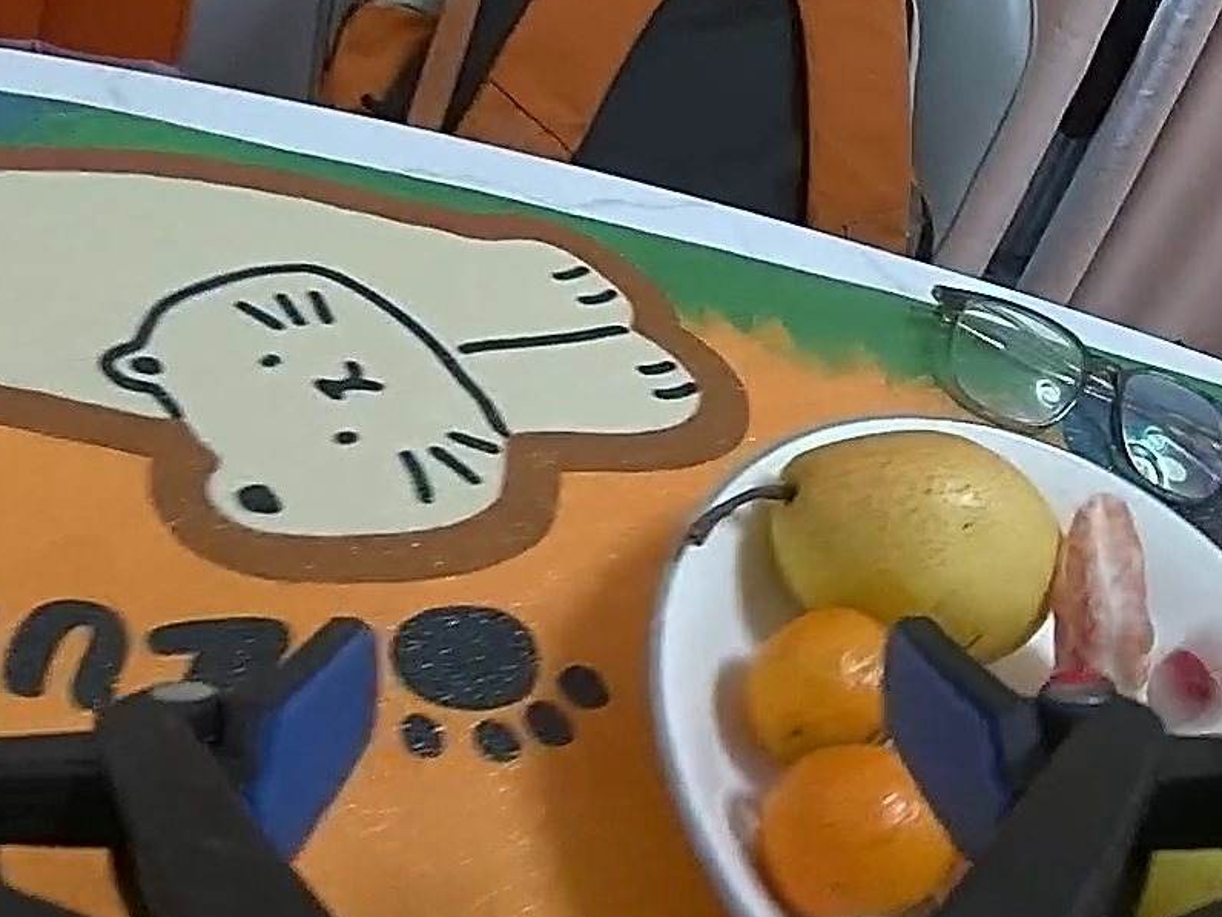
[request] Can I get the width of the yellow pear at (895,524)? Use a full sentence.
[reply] A grasp on the yellow pear at (895,524) requires a jaw opening of about 0.049 m.
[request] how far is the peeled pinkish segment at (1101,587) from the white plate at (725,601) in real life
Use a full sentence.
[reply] The distance of the white plate at (725,601) from the peeled pinkish segment at (1101,587) is about 0.094 m.
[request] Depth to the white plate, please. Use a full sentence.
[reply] The picture puts the white plate at a depth of 0.274 m.
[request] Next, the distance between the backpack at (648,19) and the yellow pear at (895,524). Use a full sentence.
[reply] The actual distance between the backpack at (648,19) and the yellow pear at (895,524) is close to 0.459 m.
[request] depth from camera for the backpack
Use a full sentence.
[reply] The backpack sits 0.650 m from the camera.
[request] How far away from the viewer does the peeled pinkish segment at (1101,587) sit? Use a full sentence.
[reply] From the viewpoint of this photo, the peeled pinkish segment at (1101,587) is 0.262 m away.
